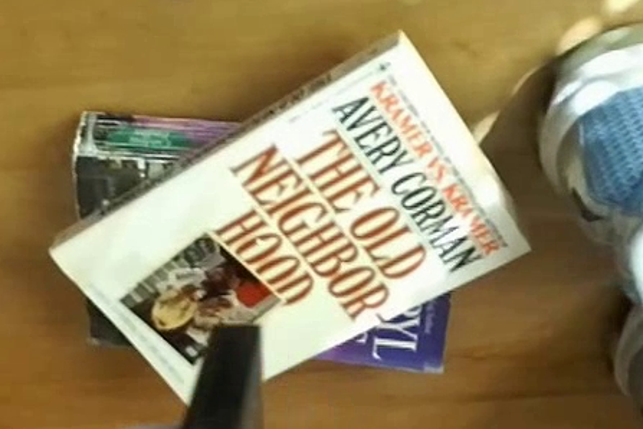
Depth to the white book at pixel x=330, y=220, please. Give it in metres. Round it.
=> 0.44 metres
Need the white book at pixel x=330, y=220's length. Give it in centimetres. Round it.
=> 18 centimetres
